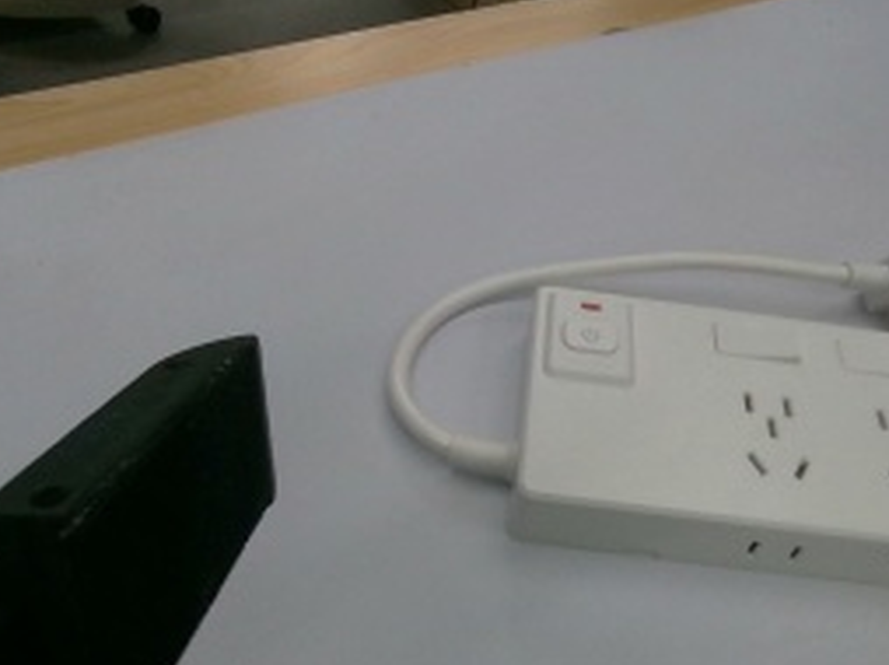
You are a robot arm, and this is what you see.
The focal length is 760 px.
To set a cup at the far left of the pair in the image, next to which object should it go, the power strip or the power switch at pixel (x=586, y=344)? the power switch
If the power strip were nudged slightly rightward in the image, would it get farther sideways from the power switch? yes
